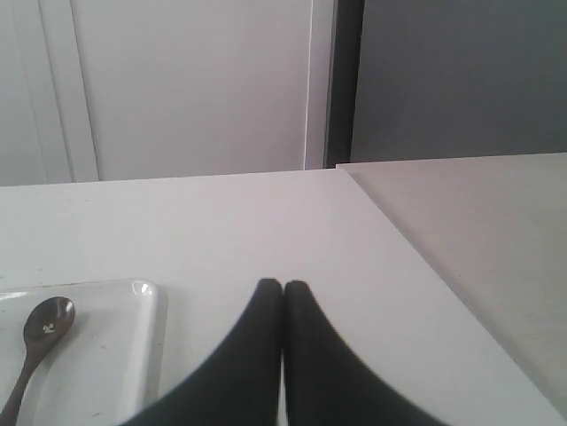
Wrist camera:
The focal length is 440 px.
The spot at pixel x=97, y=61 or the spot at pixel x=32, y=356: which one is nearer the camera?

The spot at pixel x=32, y=356

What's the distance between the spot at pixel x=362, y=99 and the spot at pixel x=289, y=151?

Approx. 22.3 centimeters

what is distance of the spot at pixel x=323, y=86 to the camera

Approx. 108.3 centimeters

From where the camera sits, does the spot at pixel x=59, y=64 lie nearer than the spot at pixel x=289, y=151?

Yep

